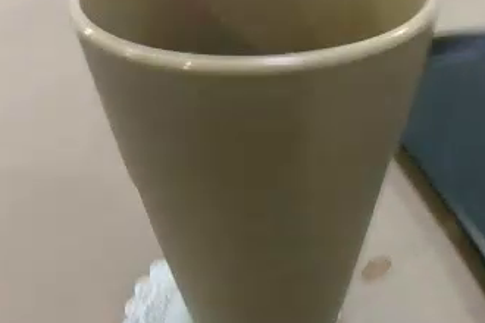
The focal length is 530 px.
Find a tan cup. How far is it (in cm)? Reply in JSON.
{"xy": [253, 126], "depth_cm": 9.6}
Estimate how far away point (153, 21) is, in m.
0.148
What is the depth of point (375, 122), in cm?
10.6
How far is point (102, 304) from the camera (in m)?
0.242
